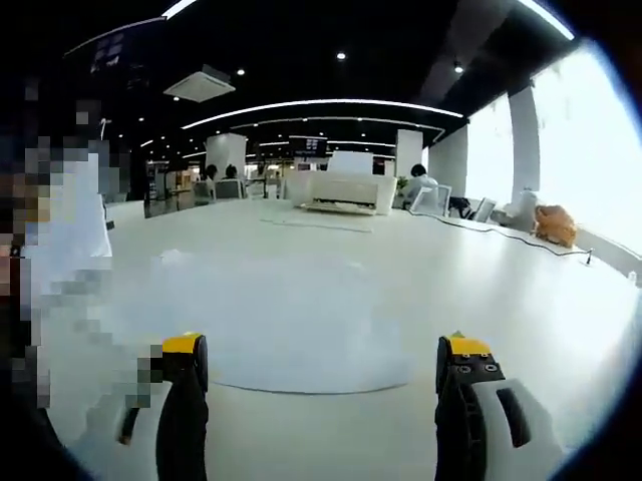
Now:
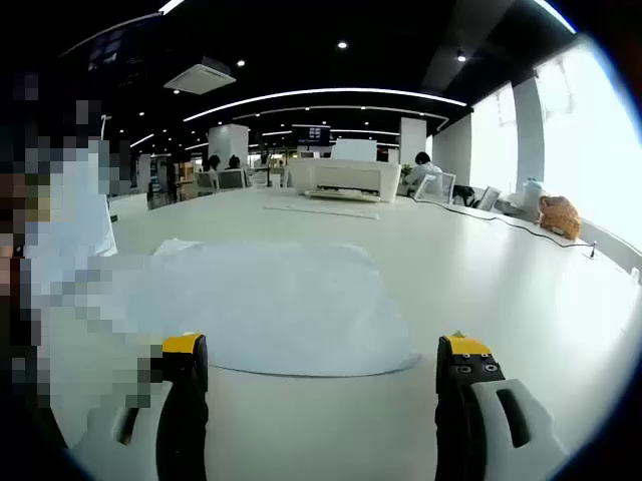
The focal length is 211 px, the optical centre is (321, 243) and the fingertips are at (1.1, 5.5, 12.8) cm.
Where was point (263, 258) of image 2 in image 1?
[258, 270]
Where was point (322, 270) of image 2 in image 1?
[317, 283]
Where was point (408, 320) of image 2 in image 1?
[403, 335]
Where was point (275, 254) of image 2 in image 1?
[270, 266]
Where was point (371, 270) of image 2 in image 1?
[367, 283]
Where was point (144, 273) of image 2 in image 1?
[140, 280]
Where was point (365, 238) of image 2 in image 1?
[361, 252]
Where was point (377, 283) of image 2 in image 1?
[372, 297]
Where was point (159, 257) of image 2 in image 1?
[155, 265]
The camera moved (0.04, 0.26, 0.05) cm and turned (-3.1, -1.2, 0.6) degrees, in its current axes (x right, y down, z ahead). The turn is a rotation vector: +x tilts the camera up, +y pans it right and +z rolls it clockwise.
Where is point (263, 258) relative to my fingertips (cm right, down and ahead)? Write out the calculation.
Same point in image 1: (258, 270)
Lens distortion: small
Without the rotation = (258, 270) rotated by (3.1, 1.2, -0.6) degrees = (263, 259)
Parallax in y = 259 - 258 = 1 px, too small to triangulate
Depth: about 24.2 cm
Right of the camera = (x - centre x) * depth / focal length = (263 - 321) * 24.2 / 211 = -6.7 cm
Down from the camera = (y - centre y) * depth / focal length = (258 - 243) * 24.2 / 211 = 1.7 cm
From the fingertips = (right, down, depth) - fingertips = (-6.7, 1.7, 24.2) - (1.1, 5.5, 12.8) = (-7.8, -3.8, 11.4) cm
Would the fingertips close on that exact spot? no
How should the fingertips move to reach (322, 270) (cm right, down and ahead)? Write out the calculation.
Same point in image 1: (317, 283)
Lens distortion: small
Without the rotation = (317, 283) rotated by (3.1, 1.2, -0.6) degrees = (322, 271)
Parallax in y = 271 - 270 = 1 px, too small to triangulate
Depth: about 22.0 cm
Right of the camera = (x - centre x) * depth / focal length = (322 - 321) * 22.0 / 211 = 0.1 cm
Down from the camera = (y - centre y) * depth / focal length = (270 - 243) * 22.0 / 211 = 2.8 cm
From the fingertips = (right, down, depth) - fingertips = (0.1, 2.8, 22.0) - (1.1, 5.5, 12.8) = (-1.0, -2.7, 9.2) cm
Would the fingertips close on that exact spot? no
